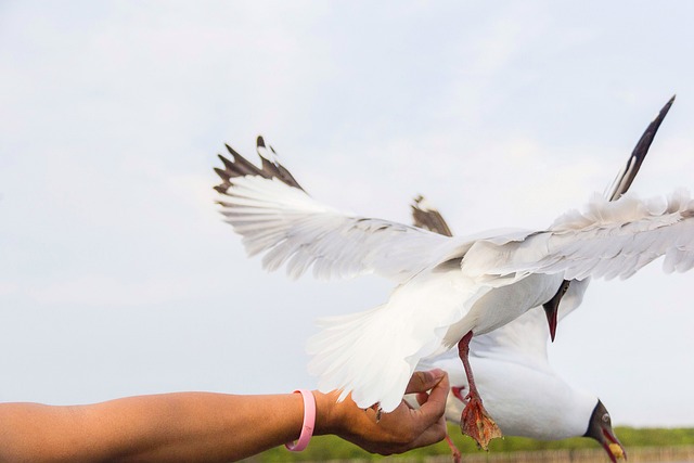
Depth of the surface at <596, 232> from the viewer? approximately 1.47 m
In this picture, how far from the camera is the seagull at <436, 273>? approximately 1.50 m
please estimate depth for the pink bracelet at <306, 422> approximately 1.36 m
